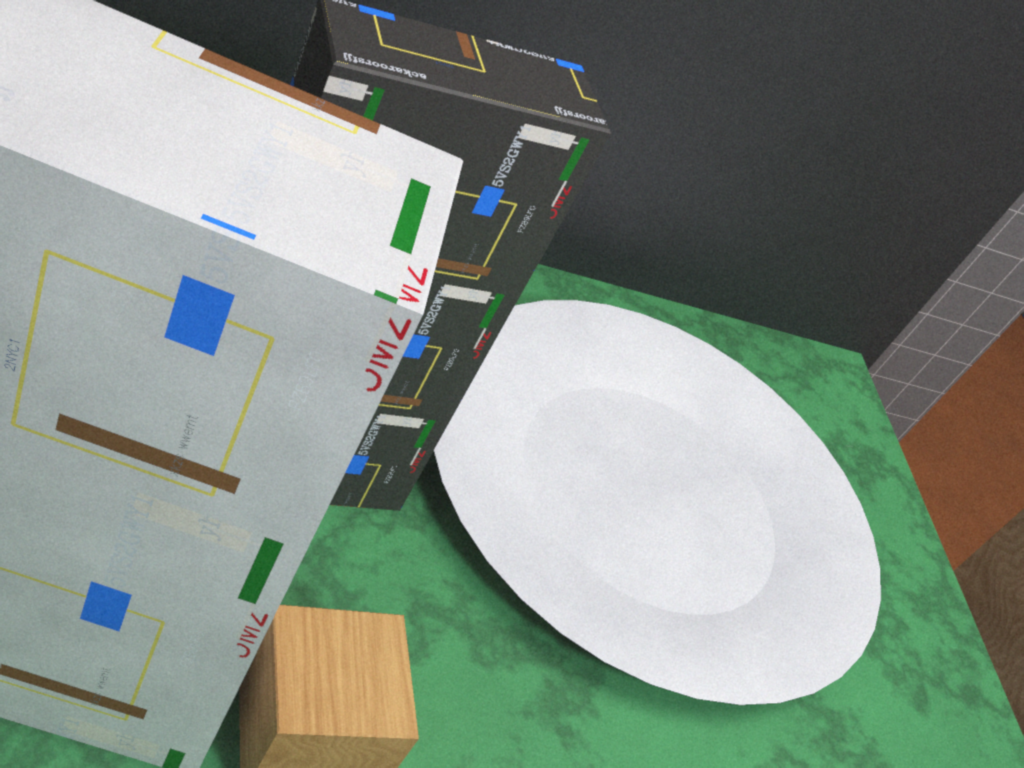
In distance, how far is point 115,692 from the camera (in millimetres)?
319

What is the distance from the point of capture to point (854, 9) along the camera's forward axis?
0.510 m

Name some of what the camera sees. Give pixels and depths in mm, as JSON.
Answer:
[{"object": "block", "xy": [328, 692], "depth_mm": 335}]

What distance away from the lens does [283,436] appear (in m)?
0.248

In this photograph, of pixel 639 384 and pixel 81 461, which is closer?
pixel 81 461

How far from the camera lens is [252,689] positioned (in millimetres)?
354

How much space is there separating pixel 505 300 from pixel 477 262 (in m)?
0.020

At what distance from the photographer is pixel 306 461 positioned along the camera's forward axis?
25.2cm

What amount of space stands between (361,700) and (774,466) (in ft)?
0.891

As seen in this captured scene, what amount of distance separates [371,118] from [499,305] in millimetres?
84

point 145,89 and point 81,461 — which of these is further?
point 81,461

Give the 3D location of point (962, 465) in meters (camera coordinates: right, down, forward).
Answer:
(0.712, 0.129, 1.857)

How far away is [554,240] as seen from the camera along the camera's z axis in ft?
1.926

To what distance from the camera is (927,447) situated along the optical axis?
1852 mm

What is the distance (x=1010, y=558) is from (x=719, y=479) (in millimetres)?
396

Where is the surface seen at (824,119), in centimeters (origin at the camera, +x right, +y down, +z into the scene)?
(14.6, -12.4, 55.0)

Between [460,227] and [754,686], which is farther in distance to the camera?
[754,686]

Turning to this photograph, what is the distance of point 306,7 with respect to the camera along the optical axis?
487mm
